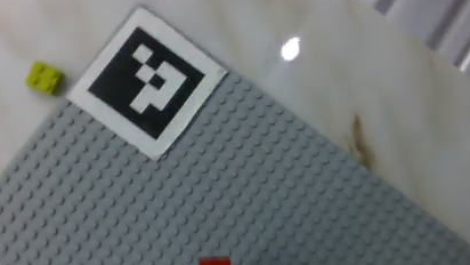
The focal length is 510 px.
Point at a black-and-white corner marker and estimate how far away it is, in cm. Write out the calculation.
Position in the image: (150, 79)
Edges: (113, 130), (182, 36)
Apparent size = √((182 − 113)² + (130 − 36)²) = 117 px
Actual size ≈ 7.0 cm
Depth = focal length × actual size ÷ apparent size = 510 × 7.0 ÷ 117 = 30.5 cm
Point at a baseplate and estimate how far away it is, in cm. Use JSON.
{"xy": [97, 219], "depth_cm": 29.9}
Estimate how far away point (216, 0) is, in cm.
31.7
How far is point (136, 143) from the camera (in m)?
0.301
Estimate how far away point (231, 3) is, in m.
0.318
